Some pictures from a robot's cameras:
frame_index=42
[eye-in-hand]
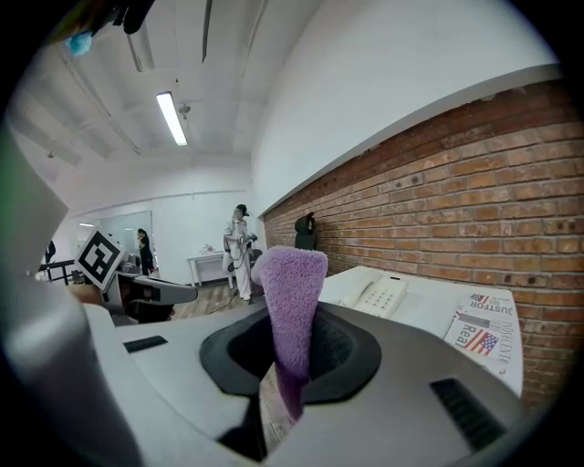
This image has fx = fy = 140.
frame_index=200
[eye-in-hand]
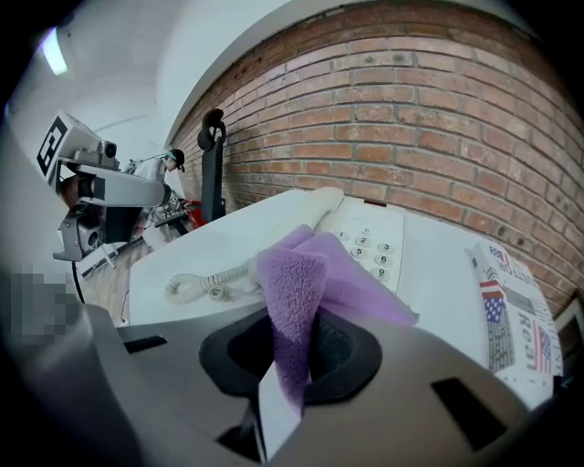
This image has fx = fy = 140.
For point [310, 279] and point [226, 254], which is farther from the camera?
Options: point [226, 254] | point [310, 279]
point [226, 254]
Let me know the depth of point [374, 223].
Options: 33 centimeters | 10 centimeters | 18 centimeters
18 centimeters
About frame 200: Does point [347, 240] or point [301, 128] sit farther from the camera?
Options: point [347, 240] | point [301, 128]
point [301, 128]
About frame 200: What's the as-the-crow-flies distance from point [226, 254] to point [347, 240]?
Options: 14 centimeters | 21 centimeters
21 centimeters
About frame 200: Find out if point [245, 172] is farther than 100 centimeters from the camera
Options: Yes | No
No
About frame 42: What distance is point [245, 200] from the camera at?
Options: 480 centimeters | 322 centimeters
322 centimeters
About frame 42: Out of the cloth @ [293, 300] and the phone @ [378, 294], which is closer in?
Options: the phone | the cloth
the cloth
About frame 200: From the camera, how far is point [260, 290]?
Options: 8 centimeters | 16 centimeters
16 centimeters
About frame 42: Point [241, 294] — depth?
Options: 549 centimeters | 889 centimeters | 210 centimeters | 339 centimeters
210 centimeters
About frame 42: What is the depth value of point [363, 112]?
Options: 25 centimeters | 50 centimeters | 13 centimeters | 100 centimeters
50 centimeters
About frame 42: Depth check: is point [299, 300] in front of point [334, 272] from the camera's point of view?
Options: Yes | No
Yes
